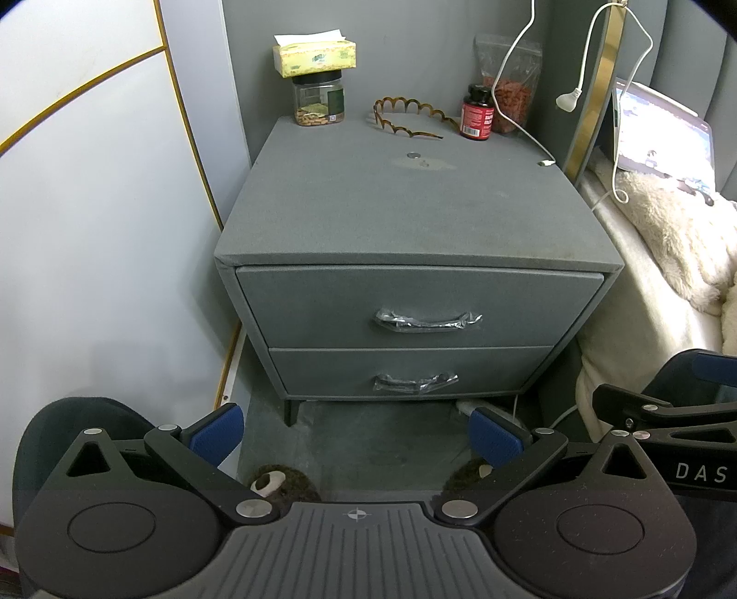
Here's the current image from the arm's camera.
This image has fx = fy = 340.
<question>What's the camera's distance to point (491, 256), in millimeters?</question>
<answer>329 millimeters</answer>
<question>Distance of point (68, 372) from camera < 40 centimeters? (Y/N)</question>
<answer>Y</answer>
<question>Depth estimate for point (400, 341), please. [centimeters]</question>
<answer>46.7 centimeters</answer>
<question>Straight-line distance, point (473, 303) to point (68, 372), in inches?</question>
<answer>18.0 inches</answer>
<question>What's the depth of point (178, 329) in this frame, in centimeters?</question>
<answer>49.5 centimeters</answer>
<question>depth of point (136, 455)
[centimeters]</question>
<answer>7.9 centimeters</answer>
